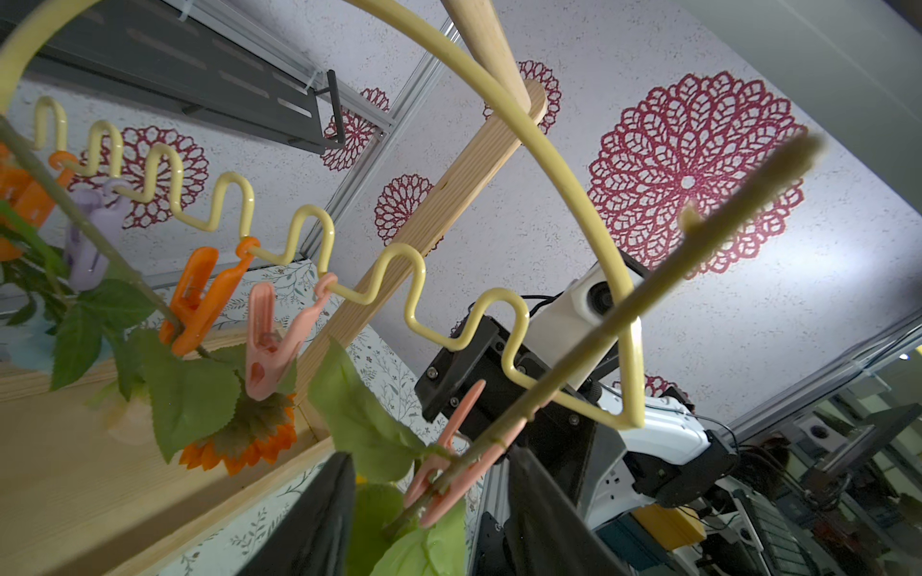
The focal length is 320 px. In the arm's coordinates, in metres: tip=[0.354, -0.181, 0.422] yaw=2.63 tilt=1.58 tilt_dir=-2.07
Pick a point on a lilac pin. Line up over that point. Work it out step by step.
Lilac pin: pixel (88, 262)
Spot straight below the gripper: (439, 467)
Gap right in the picture ~ -0.172 m
Gap up in the picture ~ 0.114 m
Picture right, in the arm's axes = (cos(yaw), sin(yaw)) = (cos(2.63), sin(2.63)) = (-0.872, 0.490)
Picture up, in the arm's axes = (-sin(yaw), cos(yaw)) = (-0.490, -0.872)
Move = gap right * picture right + gap up * picture up = -0.172 * (-0.872, 0.490) + 0.114 * (-0.490, -0.872) = (0.094, -0.184) m
Target = tip + move = (0.354, -0.181) + (0.094, -0.184) = (0.448, -0.365) m
Distance to move = sqrt(0.094**2 + (-0.184)**2) = 0.207 m
Lined up before moving (within 0.02 m)? 0.207 >= 0.02, so no
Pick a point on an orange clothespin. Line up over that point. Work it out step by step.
Orange clothespin: pixel (197, 320)
Spot straight below the gripper: (439, 467)
Gap right in the picture ~ -0.094 m
Gap up in the picture ~ 0.069 m
Picture right, in the arm's axes = (cos(yaw), sin(yaw)) = (cos(2.63), sin(2.63)) = (-0.872, 0.490)
Picture up, in the arm's axes = (-sin(yaw), cos(yaw)) = (-0.490, -0.872)
Move = gap right * picture right + gap up * picture up = -0.094 * (-0.872, 0.490) + 0.069 * (-0.490, -0.872) = (0.048, -0.106) m
Target = tip + move = (0.354, -0.181) + (0.048, -0.106) = (0.402, -0.287) m
Distance to move = sqrt(0.048**2 + (-0.106)**2) = 0.116 m
Lined up before moving (within 0.02 m)? 0.116 >= 0.02, so no
